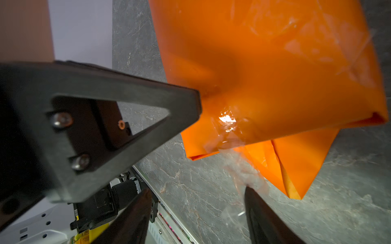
Would lining up on the paper seen at (264, 73) mean heading right?
(A) Yes (B) No
-> A
How far forward until the jaws are level with the paper seen at (264, 73)?
(A) 24 mm (B) 13 mm
-> A
